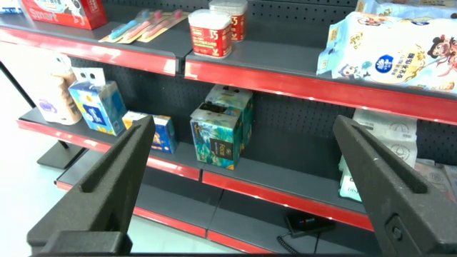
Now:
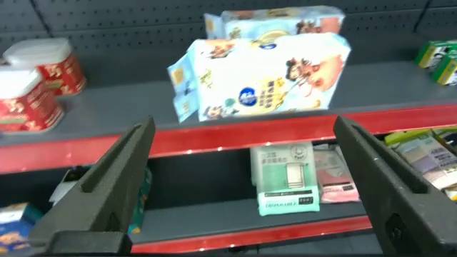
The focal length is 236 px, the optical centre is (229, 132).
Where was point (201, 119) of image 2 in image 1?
[333, 76]
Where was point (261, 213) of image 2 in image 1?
[341, 194]
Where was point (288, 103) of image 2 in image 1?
[419, 79]
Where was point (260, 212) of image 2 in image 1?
[340, 193]
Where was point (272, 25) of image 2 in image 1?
[425, 12]
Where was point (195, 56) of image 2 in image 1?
[352, 21]
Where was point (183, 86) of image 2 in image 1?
[332, 45]
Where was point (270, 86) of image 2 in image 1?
[409, 57]
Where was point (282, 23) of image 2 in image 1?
[436, 12]
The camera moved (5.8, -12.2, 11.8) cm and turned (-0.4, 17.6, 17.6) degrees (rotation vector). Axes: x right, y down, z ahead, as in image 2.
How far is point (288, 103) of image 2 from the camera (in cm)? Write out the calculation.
Match in image 1: (419, 79)
Lens distortion: small
Without the rotation = (419, 79) rotated by (0.4, -17.6, -17.6) degrees = (302, 49)
Parallax in y = 49 - 103 = -54 px
Pixels from centre = 49 - 132 = -83 px
Depth = (focal length * move down - pixels from centre * move ahead) / parallax = (236 * (-12.2) - (-83) * 11.8) / (-54) = (-2879.2 - (-979.4)) / (-54) = -1899.8 / (-54) = 35.2 cm
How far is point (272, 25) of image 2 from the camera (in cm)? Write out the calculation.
Match in image 1: (425, 12)
Lens distortion: small
Without the rotation = (425, 12) rotated by (0.4, -17.6, -17.6) degrees = (290, -7)
Parallax in y = -7 - 25 = -32 px
Pixels from centre = -7 - 132 = -139 px
Depth = (focal length * move down - pixels from centre * move ahead) / parallax = (236 * (-12.2) - (-139) * 11.8) / (-32) = (-2879.2 - (-1640.2)) / (-32) = -1239 / (-32) = 38.7 cm
